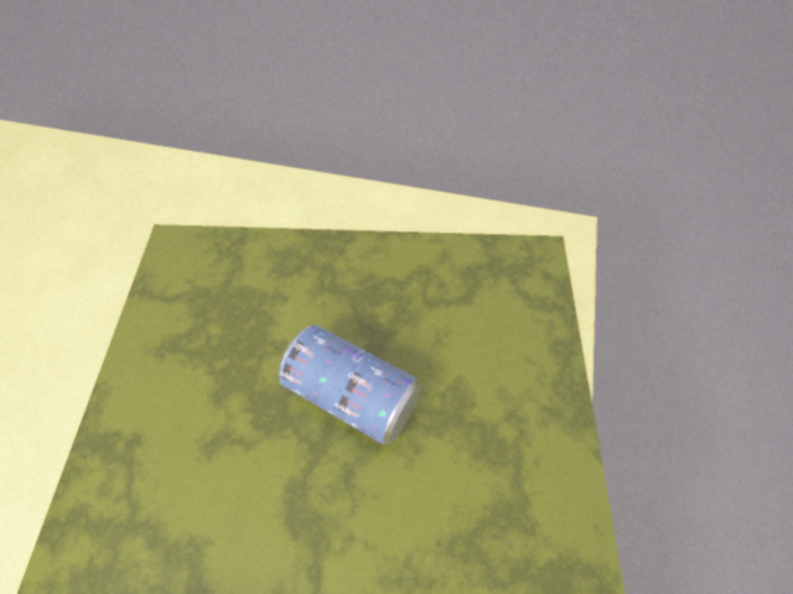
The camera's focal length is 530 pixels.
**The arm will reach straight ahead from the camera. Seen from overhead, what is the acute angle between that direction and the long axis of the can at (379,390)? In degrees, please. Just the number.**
60

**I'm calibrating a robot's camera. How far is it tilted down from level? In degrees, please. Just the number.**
57

